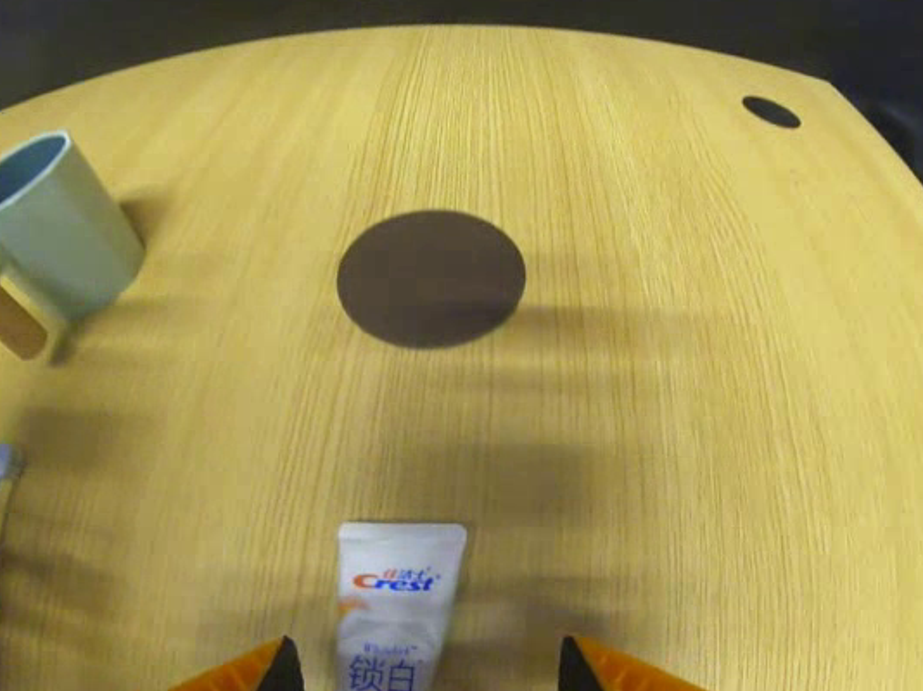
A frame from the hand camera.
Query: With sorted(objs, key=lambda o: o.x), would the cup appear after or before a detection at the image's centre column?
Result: before
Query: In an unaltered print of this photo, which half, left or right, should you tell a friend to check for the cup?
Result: left
